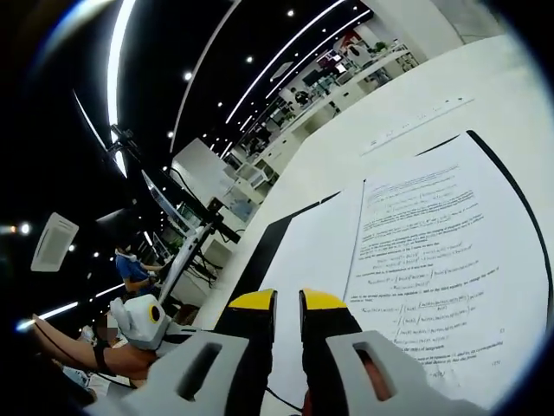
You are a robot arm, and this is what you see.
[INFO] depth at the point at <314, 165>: 53.9 cm
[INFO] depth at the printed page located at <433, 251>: 11.1 cm
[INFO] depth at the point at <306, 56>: 446.4 cm
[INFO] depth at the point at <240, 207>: 389.5 cm
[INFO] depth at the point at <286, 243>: 33.7 cm
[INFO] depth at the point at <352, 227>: 22.0 cm
